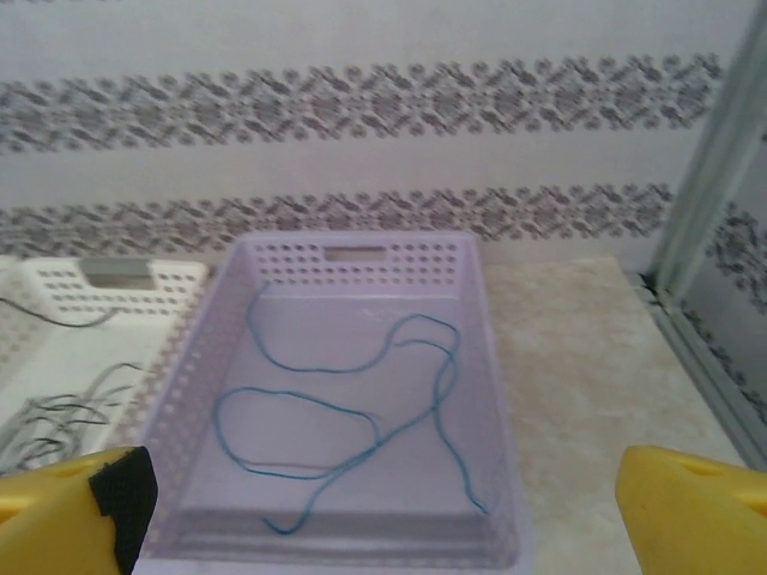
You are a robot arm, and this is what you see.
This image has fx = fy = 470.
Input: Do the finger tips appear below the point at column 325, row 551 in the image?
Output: no
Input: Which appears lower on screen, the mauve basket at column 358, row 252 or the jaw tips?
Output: the jaw tips
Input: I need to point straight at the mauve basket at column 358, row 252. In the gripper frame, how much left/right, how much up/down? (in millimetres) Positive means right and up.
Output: -26, -109
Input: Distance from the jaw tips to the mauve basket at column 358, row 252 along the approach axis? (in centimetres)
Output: 40.7
